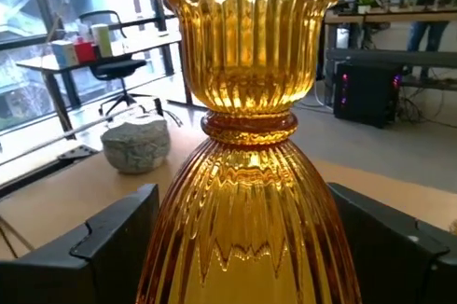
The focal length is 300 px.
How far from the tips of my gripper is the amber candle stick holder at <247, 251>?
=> 3.7 cm
